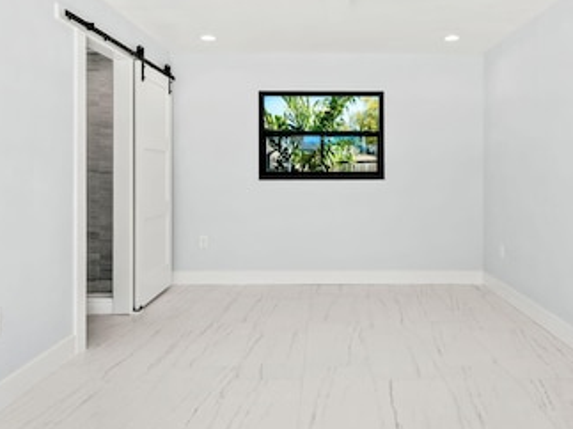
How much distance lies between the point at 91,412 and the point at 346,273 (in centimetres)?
328

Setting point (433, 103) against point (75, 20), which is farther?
point (433, 103)

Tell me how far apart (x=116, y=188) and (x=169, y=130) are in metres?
1.10

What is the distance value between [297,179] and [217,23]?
5.79ft

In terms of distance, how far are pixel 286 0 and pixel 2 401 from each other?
9.05 feet

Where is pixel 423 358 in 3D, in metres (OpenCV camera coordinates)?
(0.79, 0.82, 3.49)

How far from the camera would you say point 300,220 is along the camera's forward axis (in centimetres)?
577

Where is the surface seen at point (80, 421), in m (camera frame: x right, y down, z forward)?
(-0.87, 0.87, 2.74)

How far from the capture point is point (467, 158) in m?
5.63

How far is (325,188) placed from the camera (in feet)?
18.8

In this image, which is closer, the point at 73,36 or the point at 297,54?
the point at 73,36

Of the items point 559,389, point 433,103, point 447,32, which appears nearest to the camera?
point 559,389

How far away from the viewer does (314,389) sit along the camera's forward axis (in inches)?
120

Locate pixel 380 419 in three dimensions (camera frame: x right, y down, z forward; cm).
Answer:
(41, 88, 267)

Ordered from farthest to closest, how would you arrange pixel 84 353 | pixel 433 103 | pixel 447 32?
pixel 433 103 > pixel 447 32 > pixel 84 353

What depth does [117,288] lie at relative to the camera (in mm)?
4754

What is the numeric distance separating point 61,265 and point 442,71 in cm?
382

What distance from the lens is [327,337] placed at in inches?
156

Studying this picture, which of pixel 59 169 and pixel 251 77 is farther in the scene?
pixel 251 77

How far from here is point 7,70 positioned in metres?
2.83

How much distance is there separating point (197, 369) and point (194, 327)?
94cm

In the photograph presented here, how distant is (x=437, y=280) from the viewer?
18.8ft

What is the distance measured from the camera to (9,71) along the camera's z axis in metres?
2.85
